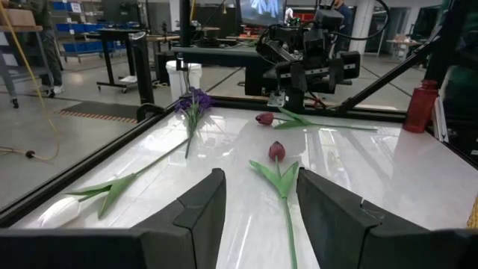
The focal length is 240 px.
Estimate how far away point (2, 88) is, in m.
3.61
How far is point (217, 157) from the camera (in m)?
0.49
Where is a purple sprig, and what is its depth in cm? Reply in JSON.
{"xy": [193, 101], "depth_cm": 72.8}
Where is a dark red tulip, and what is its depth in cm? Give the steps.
Pixel: (278, 152)
Endpoints: (270, 146), (283, 159)
Span in the image = sqrt((283 - 270)**2 + (159 - 146)**2) = 18 px
Real span ~ 3.7 cm
Distance from the camera = focal length * real span / span in the image = 240 * 3.7 / 18 = 49.3 cm
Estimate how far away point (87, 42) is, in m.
5.19
